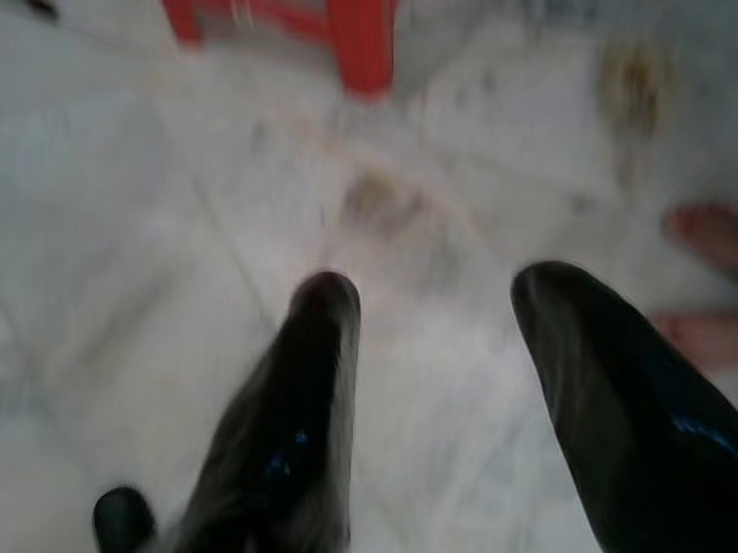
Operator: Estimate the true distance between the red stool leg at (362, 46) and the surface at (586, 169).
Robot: Roughly 39.7 centimeters in a straight line.
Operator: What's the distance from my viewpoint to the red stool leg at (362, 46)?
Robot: The camera is 57.1 centimeters from the red stool leg at (362, 46).
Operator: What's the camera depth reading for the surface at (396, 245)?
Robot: Its depth is about 66.7 centimeters.
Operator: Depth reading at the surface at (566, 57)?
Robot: Roughly 76.5 centimeters.
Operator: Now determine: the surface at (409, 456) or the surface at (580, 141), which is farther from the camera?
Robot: The surface at (580, 141) is the farther one.
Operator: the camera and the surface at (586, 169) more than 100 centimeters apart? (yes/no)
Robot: no
